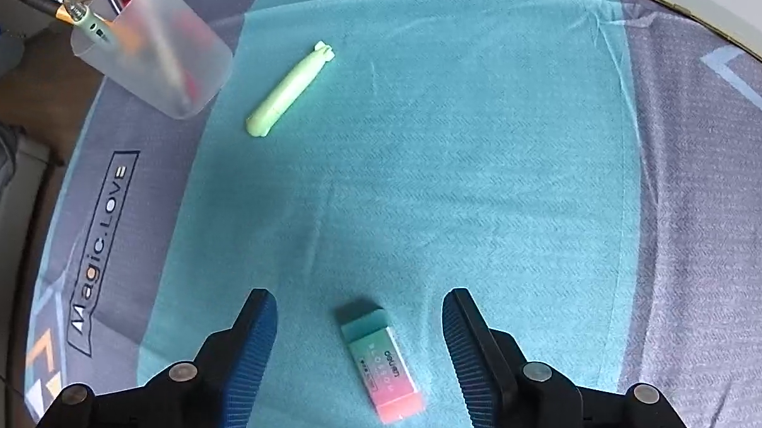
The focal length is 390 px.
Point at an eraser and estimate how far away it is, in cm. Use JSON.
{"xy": [381, 362], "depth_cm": 15.3}
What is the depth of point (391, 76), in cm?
20.5
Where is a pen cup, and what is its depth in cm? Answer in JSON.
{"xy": [175, 63], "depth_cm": 21.0}
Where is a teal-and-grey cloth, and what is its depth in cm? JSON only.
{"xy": [427, 176], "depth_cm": 18.2}
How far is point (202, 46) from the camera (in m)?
0.221
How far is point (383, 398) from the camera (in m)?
0.148
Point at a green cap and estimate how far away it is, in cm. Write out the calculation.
Pixel: (289, 91)
Edge pixels: (250, 134), (328, 44)
Apparent size = √((328 - 250)² + (134 - 44)²) = 119 px
Actual size ≈ 7.0 cm
Distance = focal length · actual size / apparent size = 390 · 7.0 / 119 = 22.9 cm
